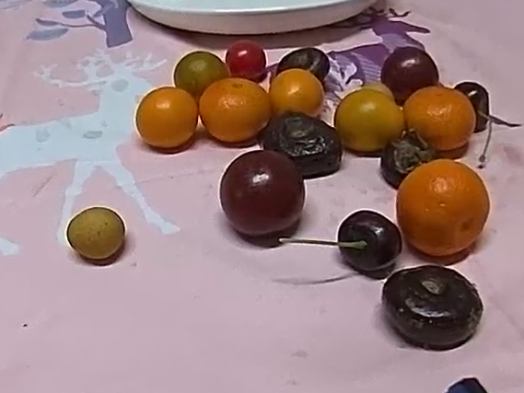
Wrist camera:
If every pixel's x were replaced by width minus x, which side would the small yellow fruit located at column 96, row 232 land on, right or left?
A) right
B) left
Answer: A
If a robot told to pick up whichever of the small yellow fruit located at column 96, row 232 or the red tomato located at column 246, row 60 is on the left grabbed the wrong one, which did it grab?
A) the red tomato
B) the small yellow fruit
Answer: A
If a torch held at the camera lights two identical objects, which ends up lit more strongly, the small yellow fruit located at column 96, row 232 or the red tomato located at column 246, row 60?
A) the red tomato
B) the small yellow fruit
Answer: B
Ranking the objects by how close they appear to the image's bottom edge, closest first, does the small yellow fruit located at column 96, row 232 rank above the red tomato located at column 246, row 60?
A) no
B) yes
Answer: B
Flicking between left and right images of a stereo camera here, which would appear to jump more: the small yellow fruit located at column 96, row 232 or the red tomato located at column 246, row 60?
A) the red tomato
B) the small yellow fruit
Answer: B
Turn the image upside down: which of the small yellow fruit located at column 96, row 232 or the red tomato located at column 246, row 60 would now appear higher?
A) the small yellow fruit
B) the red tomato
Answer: A
